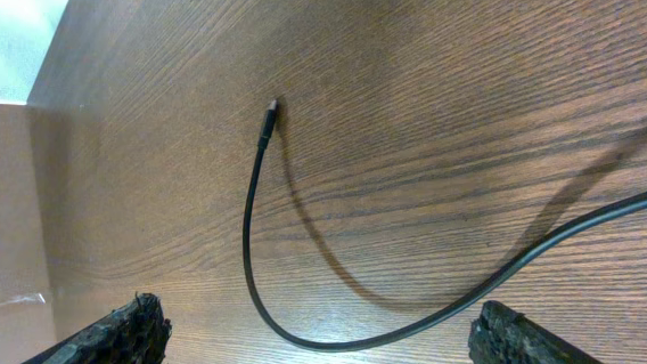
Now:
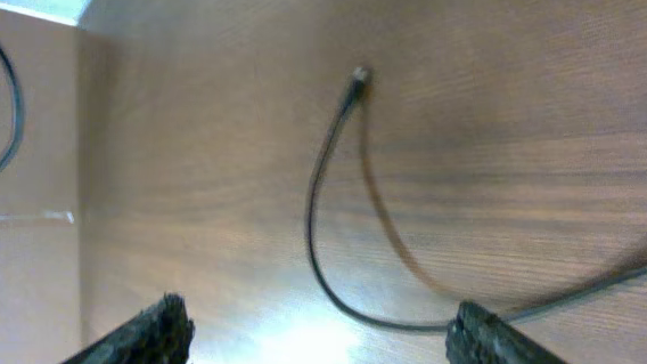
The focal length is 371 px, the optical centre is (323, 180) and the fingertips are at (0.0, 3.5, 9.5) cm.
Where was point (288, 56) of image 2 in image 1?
[212, 99]
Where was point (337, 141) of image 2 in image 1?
[264, 171]
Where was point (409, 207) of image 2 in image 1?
[336, 222]
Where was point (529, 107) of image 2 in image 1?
[416, 107]
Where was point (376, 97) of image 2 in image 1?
[290, 123]
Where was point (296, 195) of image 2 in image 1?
[239, 232]
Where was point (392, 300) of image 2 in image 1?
[338, 320]
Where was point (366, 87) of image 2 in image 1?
[279, 115]
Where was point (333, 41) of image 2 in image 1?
[246, 78]
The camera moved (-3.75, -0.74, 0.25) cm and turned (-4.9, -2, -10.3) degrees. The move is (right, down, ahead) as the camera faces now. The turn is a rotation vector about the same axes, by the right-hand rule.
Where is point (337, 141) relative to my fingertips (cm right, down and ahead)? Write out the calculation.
In image 1: (264, 171)
Lens distortion: small
Without the rotation = (264, 171) rotated by (4.9, 2, 10.3) degrees = (282, 130)
Parallax in x = 282 - 337 = -55 px
Pixels from centre = 282 - 323 = -41 px
Depth = (focal length * move right - pixels from centre * move ahead) / parallax = (371 * (-3.75) - (-41) * 0.25) / (-55) = (-1391.25 - (-10.25)) / (-55) = -1381 / (-55) = 25.1 cm
Right of the camera = (x - centre x) * depth / focal length = (337 - 323) * 25.1 / 371 = 0.9 cm
Down from the camera = (y - centre y) * depth / focal length = (141 - 180) * 25.1 / 371 = -2.6 cm
Offset = (right, down, depth) - fingertips = (0.9, -2.6, 25.1) - (0.0, 3.5, 9.5) = (0.9, -6.1, 15.6) cm
Would closing now pinch that exact spot? no
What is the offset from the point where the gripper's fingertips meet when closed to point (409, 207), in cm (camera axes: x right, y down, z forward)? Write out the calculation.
In image 1: (336, 222)
Lens distortion: small
Without the rotation = (336, 222) rotated by (4.9, 2, 10.3) degrees = (344, 193)
Parallax in x = 344 - 409 = -65 px
Pixels from centre = 344 - 323 = 21 px
Depth = (focal length * move right - pixels from centre * move ahead) / parallax = (371 * (-3.75) - 21 * 0.25) / (-65) = (-1391.25 - 5.25) / (-65) = -1396.5 / (-65) = 21.5 cm
Right of the camera = (x - centre x) * depth / focal length = (409 - 323) * 21.5 / 371 = 5.0 cm
Down from the camera = (y - centre y) * depth / focal length = (207 - 180) * 21.5 / 371 = 1.6 cm
Offset = (right, down, depth) - fingertips = (5.0, 1.6, 21.5) - (0.0, 3.5, 9.5) = (5.0, -1.9, 12.0) cm
Would closing now pinch that exact spot? no
